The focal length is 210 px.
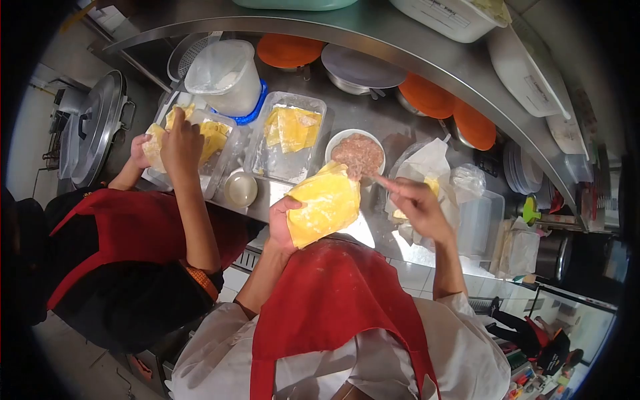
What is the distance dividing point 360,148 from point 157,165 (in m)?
0.50

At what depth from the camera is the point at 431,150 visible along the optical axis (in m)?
0.45

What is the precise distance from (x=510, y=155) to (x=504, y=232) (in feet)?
0.96

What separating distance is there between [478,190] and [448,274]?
0.27 m

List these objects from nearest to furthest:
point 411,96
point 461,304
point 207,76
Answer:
point 461,304
point 207,76
point 411,96

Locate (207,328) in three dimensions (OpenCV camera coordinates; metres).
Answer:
(-0.176, 0.196, 0.236)

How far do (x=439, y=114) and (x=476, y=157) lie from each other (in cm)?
26.9

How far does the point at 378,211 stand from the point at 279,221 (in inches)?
12.40

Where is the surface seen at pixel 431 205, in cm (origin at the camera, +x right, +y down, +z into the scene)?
(16.1, 0.6, 27.2)

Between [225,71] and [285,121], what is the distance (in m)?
0.23

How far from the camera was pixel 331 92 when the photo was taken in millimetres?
622

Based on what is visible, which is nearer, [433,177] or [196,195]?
[196,195]

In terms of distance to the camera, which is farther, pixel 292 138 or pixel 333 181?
pixel 292 138

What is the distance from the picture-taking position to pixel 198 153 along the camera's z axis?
30.4 cm

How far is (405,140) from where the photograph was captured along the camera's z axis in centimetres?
56.1

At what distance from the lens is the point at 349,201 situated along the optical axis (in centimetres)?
35.4

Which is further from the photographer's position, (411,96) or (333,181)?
(411,96)

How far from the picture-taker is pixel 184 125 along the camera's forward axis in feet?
0.92

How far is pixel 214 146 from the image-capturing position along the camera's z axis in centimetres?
51.2

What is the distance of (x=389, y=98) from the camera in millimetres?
615

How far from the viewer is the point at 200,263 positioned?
1.024 ft

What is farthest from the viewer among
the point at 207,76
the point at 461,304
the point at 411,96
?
the point at 411,96

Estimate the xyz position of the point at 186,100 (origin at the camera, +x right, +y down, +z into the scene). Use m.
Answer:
(-0.447, -0.333, 0.505)
